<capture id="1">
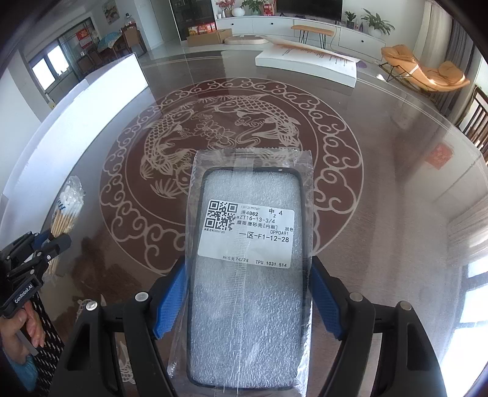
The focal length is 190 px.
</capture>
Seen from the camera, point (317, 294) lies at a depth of eight centimetres.
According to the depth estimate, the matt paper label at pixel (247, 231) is ten centimetres from the camera.
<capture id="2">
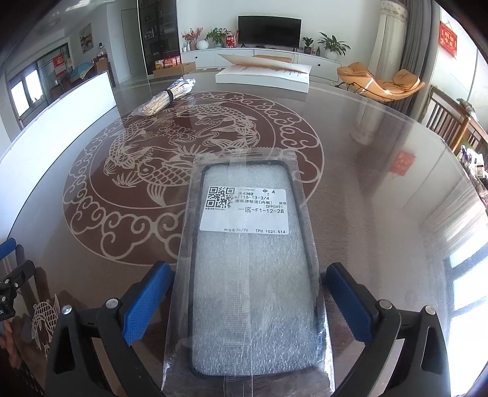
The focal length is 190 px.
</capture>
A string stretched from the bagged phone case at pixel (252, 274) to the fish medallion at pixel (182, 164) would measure thirteen centimetres.
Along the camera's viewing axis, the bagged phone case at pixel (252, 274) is ten centimetres out.
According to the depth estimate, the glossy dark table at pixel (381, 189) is sixteen centimetres from the camera.
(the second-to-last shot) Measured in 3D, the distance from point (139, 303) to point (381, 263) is eighteen centimetres.
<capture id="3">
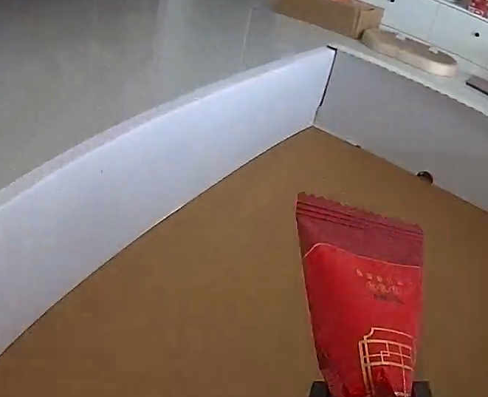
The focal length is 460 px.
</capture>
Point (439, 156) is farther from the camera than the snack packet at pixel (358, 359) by thirty-four centimetres.
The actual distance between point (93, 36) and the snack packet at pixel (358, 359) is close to two hundred eighty-two centimetres.
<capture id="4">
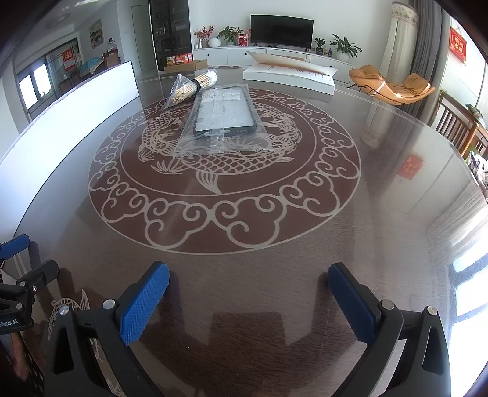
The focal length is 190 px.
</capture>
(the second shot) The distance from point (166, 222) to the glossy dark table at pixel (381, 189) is twenty-one centimetres.
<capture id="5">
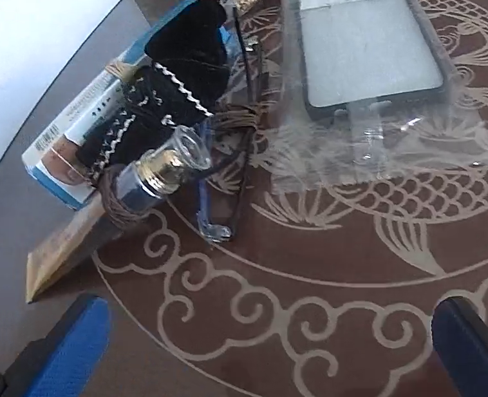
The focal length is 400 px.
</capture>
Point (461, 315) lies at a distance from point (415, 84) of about twelve centimetres.
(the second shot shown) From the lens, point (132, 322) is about six centimetres away.
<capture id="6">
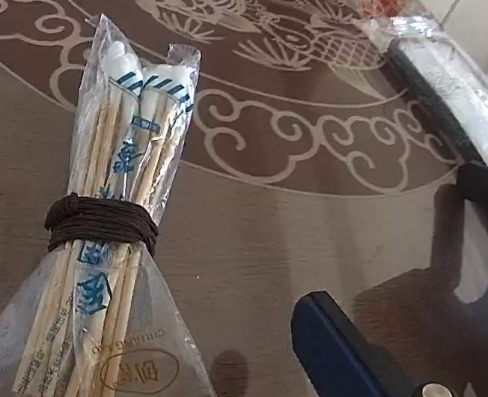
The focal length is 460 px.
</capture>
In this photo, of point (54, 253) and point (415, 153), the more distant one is point (415, 153).
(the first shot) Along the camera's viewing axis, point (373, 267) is thirteen centimetres out.
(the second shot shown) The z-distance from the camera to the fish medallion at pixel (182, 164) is eighteen centimetres.
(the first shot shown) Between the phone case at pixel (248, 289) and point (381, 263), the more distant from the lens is point (381, 263).
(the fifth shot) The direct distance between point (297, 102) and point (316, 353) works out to thirteen centimetres.
